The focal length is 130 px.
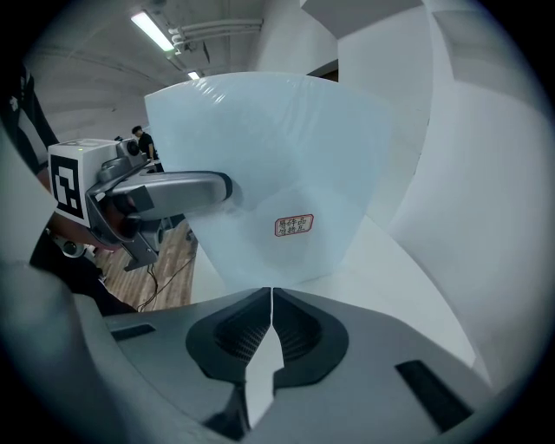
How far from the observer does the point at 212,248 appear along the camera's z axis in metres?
0.153

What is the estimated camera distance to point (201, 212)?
0.120 metres

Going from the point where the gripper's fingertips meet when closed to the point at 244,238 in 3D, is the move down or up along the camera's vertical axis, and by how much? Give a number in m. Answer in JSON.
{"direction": "up", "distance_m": 0.035}

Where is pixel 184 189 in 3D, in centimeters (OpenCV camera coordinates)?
(-6.5, -2.4, 8.0)

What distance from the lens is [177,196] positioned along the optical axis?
3.16 inches

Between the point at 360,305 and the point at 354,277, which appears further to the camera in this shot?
the point at 354,277

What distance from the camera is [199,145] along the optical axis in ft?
0.277

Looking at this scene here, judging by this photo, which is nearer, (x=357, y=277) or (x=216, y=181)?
(x=216, y=181)

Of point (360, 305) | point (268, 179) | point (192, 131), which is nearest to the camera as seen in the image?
point (192, 131)

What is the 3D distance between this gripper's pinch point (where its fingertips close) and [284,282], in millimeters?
171

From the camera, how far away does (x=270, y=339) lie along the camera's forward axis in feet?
0.670

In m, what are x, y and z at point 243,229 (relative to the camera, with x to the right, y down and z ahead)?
(-0.038, 0.007, 0.146)

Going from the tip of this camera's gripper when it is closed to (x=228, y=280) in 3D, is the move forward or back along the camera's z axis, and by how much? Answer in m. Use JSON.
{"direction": "forward", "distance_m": 0.100}

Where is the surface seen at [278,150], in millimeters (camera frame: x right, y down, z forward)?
(2, -62, 104)

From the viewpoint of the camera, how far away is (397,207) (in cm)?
32.9

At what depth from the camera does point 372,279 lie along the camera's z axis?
27.3 centimetres

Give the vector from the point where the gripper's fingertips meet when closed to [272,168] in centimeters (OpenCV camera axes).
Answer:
(0.4, -10.2, 0.6)

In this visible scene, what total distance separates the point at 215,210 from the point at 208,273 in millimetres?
259

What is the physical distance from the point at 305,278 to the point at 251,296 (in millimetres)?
217

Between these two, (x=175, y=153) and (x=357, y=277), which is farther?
(x=357, y=277)

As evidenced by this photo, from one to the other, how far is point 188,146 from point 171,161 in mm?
20

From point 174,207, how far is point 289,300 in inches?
4.20

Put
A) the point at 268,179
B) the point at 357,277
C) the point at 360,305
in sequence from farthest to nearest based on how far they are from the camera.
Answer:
the point at 357,277 > the point at 360,305 > the point at 268,179

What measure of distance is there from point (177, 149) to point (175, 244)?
6.023 ft

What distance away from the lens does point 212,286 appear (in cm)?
28.0

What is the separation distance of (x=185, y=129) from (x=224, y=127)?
0.030 metres

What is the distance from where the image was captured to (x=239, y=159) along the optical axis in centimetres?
10.0
